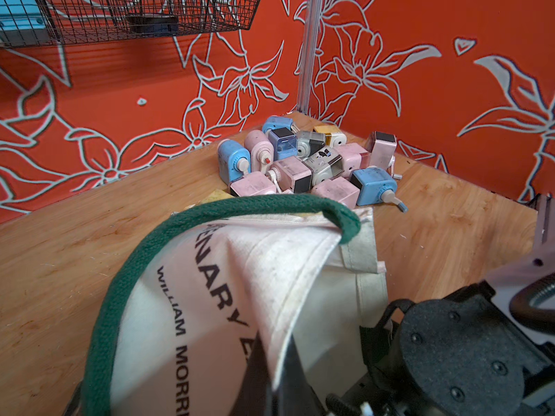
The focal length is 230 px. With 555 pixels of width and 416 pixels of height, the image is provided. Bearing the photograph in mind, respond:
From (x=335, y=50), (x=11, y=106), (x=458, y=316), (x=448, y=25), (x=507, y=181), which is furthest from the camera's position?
(x=335, y=50)

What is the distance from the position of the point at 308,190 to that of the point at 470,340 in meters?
0.39

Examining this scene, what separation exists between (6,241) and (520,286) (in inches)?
25.98

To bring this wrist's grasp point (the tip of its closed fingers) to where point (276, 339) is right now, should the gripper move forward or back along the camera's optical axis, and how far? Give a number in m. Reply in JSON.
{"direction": "back", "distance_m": 0.021}

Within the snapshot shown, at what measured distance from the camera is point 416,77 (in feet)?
2.11

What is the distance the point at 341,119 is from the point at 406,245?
1.817ft

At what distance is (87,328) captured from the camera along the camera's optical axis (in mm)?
298

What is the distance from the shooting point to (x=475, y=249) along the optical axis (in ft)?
1.42

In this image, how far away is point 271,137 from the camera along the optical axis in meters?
0.54

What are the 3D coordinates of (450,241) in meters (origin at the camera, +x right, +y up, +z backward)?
(0.320, -0.057, -0.446)

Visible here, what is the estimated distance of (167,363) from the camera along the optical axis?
11.6cm

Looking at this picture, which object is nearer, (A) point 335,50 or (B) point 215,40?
(B) point 215,40

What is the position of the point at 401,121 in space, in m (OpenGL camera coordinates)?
(0.377, 0.247, -0.715)

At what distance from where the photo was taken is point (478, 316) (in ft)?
0.48

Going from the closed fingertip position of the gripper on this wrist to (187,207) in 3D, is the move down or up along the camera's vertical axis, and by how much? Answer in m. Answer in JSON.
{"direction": "up", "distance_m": 0.050}

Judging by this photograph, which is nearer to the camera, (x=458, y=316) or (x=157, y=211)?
(x=458, y=316)

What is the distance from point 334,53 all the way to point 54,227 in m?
0.86

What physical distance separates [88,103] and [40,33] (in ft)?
0.64

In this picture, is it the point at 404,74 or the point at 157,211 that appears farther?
the point at 404,74

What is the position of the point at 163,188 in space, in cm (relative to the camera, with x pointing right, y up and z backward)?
(-25.2, 4.1, -50.6)

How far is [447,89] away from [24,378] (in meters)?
0.93

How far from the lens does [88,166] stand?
1.603ft

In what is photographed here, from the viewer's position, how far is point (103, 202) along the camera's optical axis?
46.4cm

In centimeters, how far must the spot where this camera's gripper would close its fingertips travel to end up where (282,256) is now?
2.9

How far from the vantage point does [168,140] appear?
1.946 feet

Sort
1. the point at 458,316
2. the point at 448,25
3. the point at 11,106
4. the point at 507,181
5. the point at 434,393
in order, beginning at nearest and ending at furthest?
the point at 434,393 → the point at 458,316 → the point at 11,106 → the point at 448,25 → the point at 507,181

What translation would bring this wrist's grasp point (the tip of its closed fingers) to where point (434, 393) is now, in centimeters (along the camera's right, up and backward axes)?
(8.2, -4.0, -2.7)
